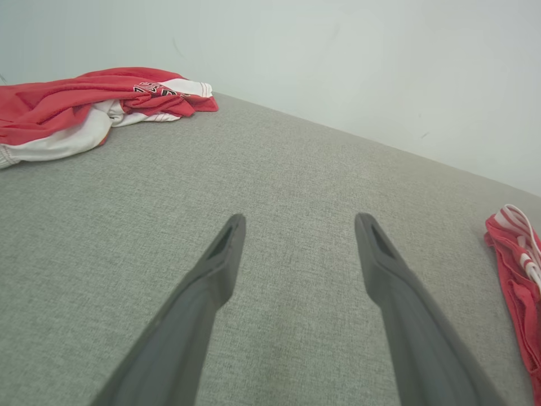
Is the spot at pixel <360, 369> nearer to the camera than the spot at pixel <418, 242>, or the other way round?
the spot at pixel <360, 369>
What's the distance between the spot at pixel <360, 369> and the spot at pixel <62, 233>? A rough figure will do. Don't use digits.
twenty-two centimetres
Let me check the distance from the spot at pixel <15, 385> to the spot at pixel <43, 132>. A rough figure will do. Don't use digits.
nineteen centimetres
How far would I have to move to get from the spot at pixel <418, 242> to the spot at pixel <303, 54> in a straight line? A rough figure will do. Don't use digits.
forty-eight centimetres
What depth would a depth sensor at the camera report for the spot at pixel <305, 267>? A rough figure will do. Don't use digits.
twenty centimetres
